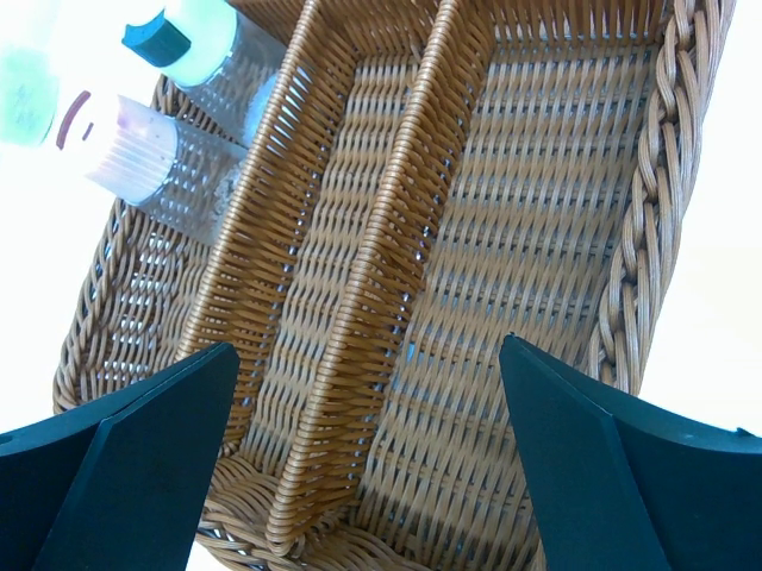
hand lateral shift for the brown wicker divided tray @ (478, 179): Right: 5.3 cm
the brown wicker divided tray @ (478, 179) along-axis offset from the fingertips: 10.8 cm
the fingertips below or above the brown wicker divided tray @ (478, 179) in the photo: Below
